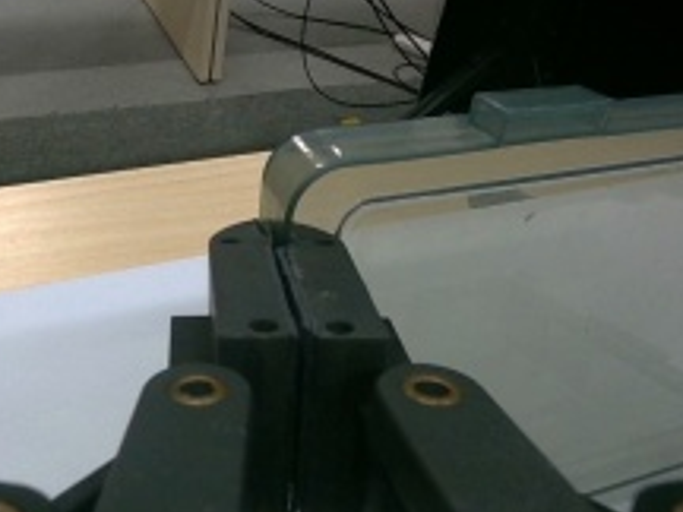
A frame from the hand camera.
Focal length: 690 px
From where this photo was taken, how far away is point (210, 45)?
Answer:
1649 mm
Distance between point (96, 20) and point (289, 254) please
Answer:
2013 mm
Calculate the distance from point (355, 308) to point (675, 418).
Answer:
171 mm
